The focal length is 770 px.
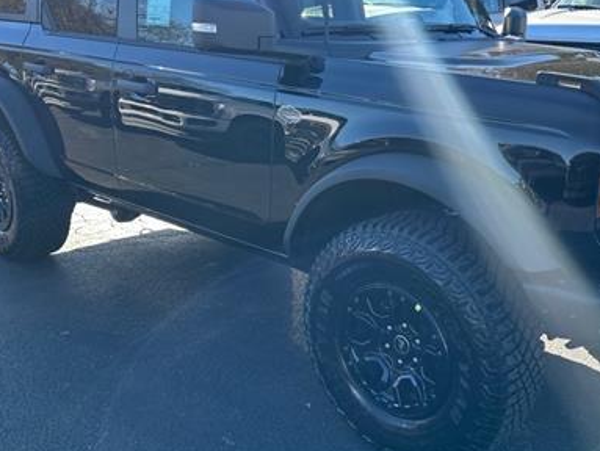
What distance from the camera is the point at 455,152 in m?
2.59

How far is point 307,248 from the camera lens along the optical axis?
329cm

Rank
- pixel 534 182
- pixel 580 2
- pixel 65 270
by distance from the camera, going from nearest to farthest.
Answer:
pixel 534 182, pixel 65 270, pixel 580 2

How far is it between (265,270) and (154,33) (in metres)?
1.74

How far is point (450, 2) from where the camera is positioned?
402 centimetres

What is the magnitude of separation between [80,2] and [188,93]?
1177 mm

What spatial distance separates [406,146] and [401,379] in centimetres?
87

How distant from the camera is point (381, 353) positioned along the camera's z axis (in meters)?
2.92

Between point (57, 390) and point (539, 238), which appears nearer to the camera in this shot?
point (539, 238)

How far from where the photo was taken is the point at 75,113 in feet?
14.2

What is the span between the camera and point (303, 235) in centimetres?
322

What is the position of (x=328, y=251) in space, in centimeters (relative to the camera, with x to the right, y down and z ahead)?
(11, 10, 298)

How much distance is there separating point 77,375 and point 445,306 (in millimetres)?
1905

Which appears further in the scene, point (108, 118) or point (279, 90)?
point (108, 118)

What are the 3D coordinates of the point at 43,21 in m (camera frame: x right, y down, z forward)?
(-1.46, -1.16, 4.55)

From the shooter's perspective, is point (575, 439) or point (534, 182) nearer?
point (534, 182)

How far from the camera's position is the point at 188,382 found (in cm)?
357

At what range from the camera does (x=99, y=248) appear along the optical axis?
5523mm

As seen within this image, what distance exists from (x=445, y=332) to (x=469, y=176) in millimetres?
547

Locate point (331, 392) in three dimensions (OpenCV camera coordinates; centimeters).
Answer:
(13, 67, 308)

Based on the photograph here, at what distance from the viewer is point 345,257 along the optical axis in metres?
2.87

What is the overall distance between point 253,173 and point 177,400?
1.05 metres

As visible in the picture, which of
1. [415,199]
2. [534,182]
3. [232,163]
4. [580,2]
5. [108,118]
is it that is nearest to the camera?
[534,182]
